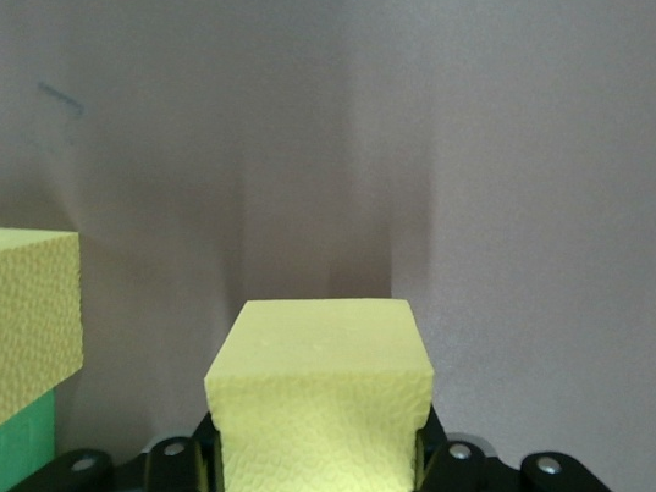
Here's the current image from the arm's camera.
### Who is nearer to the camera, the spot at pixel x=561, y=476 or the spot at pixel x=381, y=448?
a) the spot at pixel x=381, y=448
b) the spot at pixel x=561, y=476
b) the spot at pixel x=561, y=476

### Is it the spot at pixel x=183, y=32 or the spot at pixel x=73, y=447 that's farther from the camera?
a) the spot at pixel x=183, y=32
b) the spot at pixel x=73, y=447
b) the spot at pixel x=73, y=447

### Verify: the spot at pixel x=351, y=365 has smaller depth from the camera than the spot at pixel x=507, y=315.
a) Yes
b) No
a) Yes

